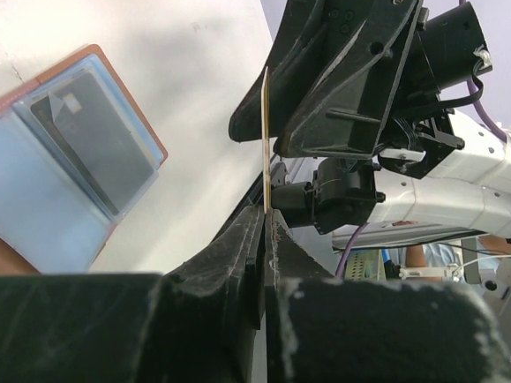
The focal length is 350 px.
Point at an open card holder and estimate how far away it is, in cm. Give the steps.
Location: (47, 221)
Opposite edges: (13, 90), (108, 237)
Span in pixels = sqrt((108 - 13)^2 + (237 - 90)^2) = 175 px
True span ≈ 10.3 cm
Depth = focal length * true span / span in pixels = 350 * 10.3 / 175 = 20.6 cm
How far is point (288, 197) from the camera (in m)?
0.461
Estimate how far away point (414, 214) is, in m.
0.426
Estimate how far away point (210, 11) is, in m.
0.436
